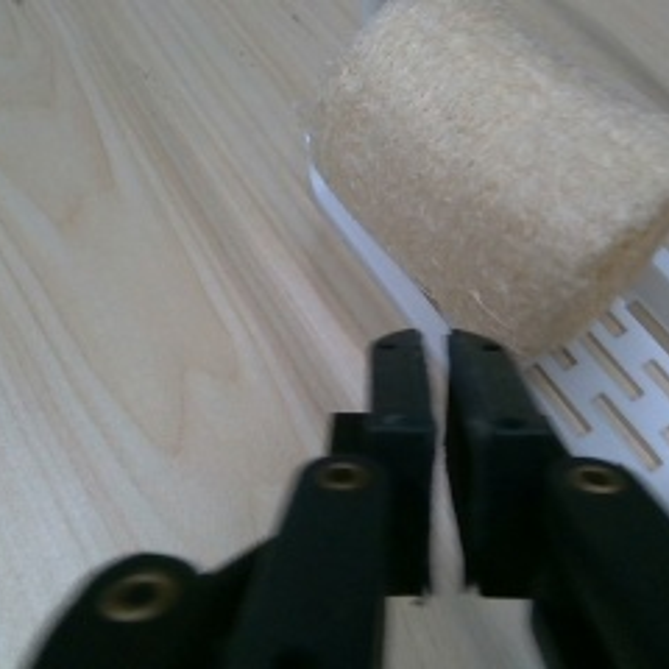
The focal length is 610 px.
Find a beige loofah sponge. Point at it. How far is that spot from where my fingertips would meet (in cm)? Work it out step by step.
Where the fingertips would meet: at (420, 369), depth: about 11.2 cm
Beige loofah sponge: at (519, 182), depth: about 12.4 cm
Ahead = object depth - fingertip depth = 12.4 - 11.2 = 1.2 cm
Right of the fingertips: about 2.1 cm
Down from the fingertips: about -3.7 cm
Total distance = sqrt(ahead^2 + right^2 + down^2) = sqrt(1.2^2 + 2.1^2 + (-3.7)^2) = 4.4 cm
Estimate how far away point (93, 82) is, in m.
0.21
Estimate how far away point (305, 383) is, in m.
0.16
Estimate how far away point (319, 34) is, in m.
0.22
